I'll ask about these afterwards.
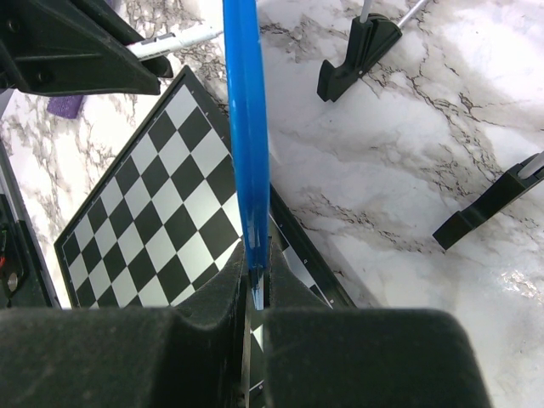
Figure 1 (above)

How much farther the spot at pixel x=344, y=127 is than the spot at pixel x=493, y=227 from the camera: 6.1 centimeters.
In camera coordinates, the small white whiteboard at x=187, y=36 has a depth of 18.3 centimeters.
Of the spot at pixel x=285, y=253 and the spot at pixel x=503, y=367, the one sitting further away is the spot at pixel x=285, y=253.
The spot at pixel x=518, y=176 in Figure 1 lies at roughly 17.2 centimeters from the camera.
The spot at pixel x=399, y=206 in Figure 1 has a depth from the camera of 24.5 centimeters.
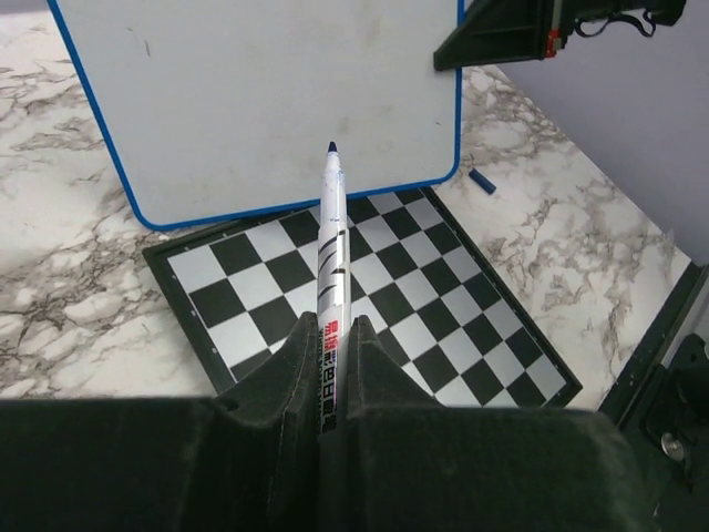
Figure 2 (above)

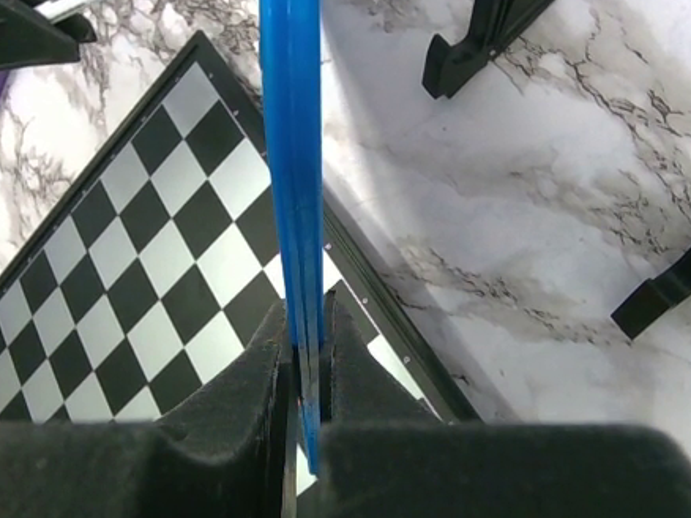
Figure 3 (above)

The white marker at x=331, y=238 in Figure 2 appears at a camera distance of 13.7 centimeters.
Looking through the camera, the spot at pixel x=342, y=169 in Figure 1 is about 27.1 centimeters away.
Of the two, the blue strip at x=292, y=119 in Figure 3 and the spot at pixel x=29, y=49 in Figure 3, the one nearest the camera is the blue strip at x=292, y=119 in Figure 3.
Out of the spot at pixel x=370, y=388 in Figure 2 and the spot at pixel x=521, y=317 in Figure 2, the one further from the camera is the spot at pixel x=521, y=317 in Figure 2.
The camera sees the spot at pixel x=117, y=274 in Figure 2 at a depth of 36.1 centimeters.
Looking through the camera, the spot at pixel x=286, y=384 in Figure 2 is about 8.4 centimeters away.
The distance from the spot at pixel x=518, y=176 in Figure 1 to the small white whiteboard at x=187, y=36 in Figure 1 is 19.2 centimeters.
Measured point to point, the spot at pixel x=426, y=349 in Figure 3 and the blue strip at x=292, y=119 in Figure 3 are 22.4 centimeters apart.
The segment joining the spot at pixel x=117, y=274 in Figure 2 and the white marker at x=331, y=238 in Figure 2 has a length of 29.6 centimeters.
